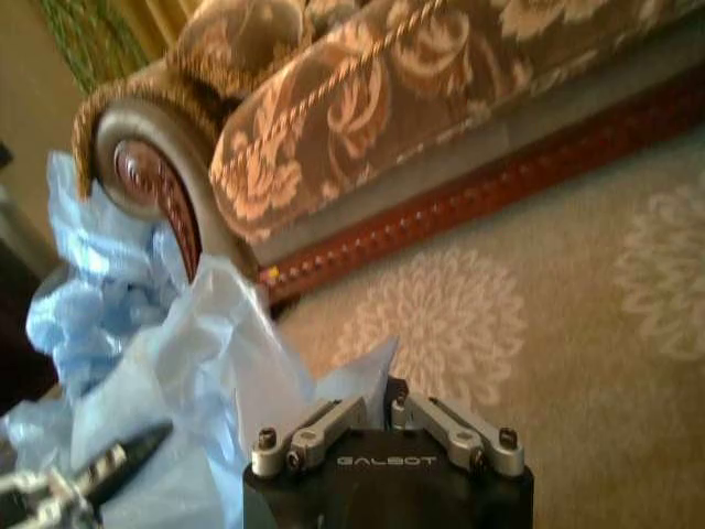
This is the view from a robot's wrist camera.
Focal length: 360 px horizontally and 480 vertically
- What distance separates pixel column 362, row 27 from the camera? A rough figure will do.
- It's roughly 67 centimeters from the lens.
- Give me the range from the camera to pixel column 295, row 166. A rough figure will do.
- The camera is 76 centimeters from pixel column 295, row 166.
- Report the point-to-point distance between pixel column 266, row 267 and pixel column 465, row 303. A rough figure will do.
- ~53 centimeters
